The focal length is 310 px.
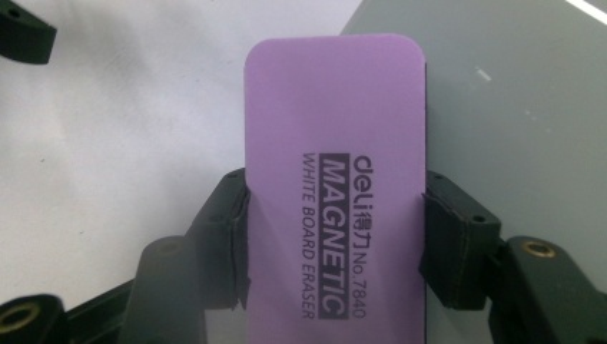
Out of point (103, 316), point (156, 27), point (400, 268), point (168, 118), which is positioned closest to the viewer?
point (103, 316)

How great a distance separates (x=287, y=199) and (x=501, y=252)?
0.171 ft

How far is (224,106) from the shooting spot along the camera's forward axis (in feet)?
0.680

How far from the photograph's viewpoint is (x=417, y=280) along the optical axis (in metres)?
0.083

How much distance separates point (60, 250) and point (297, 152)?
125mm

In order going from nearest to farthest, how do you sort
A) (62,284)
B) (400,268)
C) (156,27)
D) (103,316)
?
1. (103,316)
2. (400,268)
3. (62,284)
4. (156,27)

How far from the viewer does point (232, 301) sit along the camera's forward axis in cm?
7.6

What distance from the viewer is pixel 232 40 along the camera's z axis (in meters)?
0.251

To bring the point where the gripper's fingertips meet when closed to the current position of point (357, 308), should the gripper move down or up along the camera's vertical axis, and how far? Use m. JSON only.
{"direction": "down", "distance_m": 0.030}

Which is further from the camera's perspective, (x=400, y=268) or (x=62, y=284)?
(x=62, y=284)

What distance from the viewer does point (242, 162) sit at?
185 millimetres

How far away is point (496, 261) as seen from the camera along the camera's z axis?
0.218ft

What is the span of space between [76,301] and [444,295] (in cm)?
14.0

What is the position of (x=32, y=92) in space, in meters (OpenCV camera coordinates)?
(-0.160, -0.047, 0.182)

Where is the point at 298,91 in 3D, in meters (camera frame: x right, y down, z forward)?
(-0.001, -0.021, 0.081)

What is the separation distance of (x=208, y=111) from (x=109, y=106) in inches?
2.27

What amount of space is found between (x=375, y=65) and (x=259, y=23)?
0.736 feet

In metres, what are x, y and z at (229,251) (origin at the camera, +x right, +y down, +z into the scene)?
(-0.017, 0.018, 0.070)

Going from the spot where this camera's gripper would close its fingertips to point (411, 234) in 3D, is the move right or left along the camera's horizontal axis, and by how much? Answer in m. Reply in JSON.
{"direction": "right", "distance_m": 0.020}

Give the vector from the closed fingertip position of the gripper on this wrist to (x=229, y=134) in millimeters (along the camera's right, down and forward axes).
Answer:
(-55, -30, 83)

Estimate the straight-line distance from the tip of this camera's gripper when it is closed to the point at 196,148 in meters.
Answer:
0.103

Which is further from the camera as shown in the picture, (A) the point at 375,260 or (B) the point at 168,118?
(B) the point at 168,118

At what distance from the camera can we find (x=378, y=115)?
0.269 ft

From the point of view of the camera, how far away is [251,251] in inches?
3.47

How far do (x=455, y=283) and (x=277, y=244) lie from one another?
0.045 metres

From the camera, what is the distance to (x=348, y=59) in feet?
0.268
